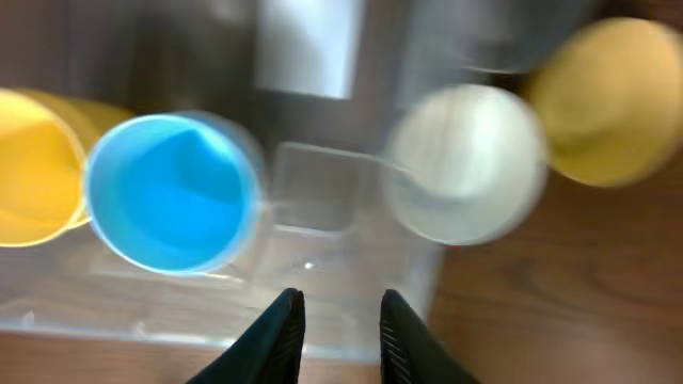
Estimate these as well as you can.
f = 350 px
I need to move sideways to line up with the grey bowl seen at column 502, row 33, and the move is 13 cm right.
From the current fingertip position, the white label seen at column 304, row 48 is reached by moving 3 cm left, 6 cm up and 22 cm forward.
The alignment correction needed for the yellow bowl seen at column 608, row 101 in the end effector's frame is 24 cm right and 2 cm up.
Measured at the fingertips, my distance to the white bowl seen at column 464, row 160 is 24 cm.
In the end effector's frame, the grey bowl seen at column 502, row 33's up/down displacement from the approach line is 7 cm up.
Moving straight along its axis, the tool tip reaches the level of the grey bowl seen at column 502, row 33 after 24 cm.
